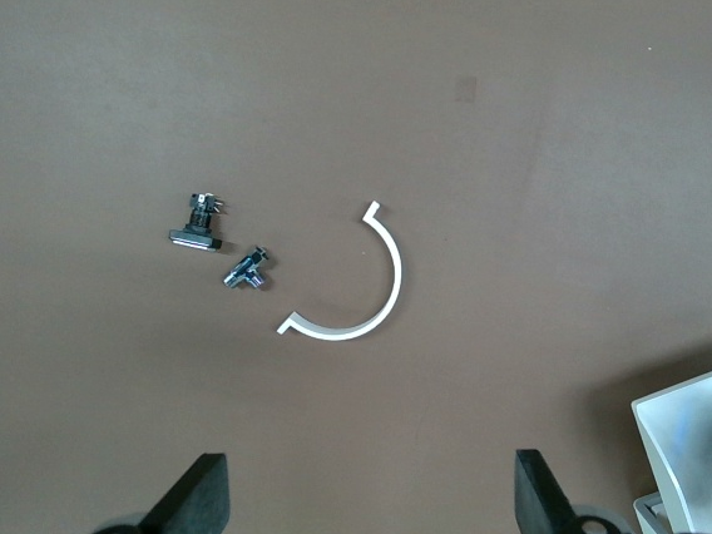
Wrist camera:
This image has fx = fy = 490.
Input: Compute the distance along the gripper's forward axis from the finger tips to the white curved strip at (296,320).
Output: 42.4 centimetres
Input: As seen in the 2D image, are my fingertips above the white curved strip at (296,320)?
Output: no
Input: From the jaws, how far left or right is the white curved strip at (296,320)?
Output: left by 12.2 centimetres
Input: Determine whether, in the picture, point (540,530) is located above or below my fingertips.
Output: below
